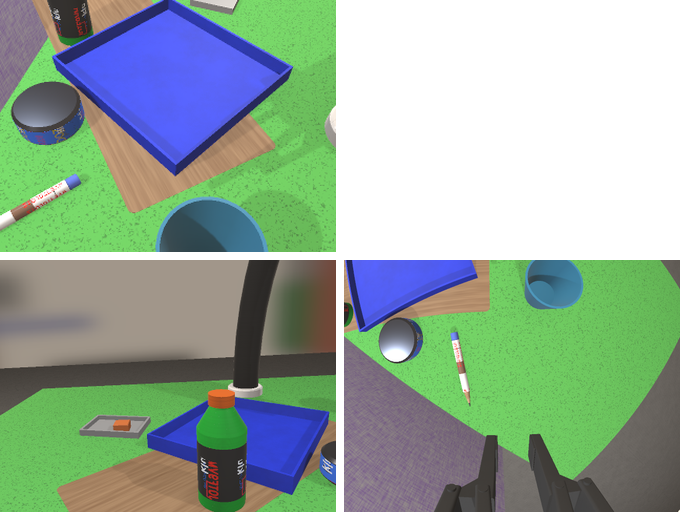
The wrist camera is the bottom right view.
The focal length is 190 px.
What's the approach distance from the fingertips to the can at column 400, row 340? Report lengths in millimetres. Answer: ~185mm
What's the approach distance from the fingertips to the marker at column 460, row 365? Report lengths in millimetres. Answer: ~208mm
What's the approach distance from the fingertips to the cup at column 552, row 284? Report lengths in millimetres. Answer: ~206mm
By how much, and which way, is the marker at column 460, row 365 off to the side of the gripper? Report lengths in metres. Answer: 0.078m to the left
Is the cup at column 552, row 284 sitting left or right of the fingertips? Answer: right
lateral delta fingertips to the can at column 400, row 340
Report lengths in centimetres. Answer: 18.3cm to the left
